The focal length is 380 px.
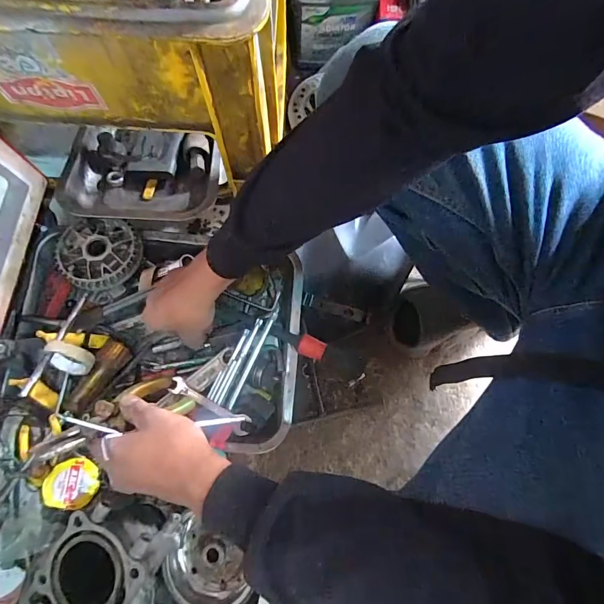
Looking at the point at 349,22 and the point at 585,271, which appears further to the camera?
the point at 349,22

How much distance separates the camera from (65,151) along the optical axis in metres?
0.57

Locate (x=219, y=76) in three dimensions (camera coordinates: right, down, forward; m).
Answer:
(-0.073, -0.200, 0.336)

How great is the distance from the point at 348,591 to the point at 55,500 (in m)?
0.32

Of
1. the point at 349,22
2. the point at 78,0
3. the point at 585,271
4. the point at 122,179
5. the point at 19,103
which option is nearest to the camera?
the point at 78,0

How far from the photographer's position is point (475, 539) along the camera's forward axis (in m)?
0.25

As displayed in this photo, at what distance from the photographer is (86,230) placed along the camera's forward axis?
47.4 cm

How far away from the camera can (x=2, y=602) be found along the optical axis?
0.42 meters

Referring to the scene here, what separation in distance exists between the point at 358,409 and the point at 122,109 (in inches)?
19.54

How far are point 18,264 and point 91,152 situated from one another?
0.18m

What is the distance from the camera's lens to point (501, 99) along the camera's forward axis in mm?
223

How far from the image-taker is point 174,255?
505 mm

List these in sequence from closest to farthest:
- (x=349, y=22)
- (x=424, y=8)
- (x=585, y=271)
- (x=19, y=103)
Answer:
(x=424, y=8)
(x=585, y=271)
(x=19, y=103)
(x=349, y=22)

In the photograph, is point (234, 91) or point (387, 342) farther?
point (387, 342)

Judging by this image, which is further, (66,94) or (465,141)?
(66,94)

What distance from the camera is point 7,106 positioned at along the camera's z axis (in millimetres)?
375

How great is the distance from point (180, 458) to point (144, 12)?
33.9 centimetres

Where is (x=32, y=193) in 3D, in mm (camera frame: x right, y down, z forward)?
(-311, -125, 437)

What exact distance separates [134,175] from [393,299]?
0.41m

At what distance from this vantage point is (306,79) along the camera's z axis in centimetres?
70.1

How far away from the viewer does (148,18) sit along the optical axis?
284mm

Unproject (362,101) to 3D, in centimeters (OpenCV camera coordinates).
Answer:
(3.7, -12.3, 23.3)

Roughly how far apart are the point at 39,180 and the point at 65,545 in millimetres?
394
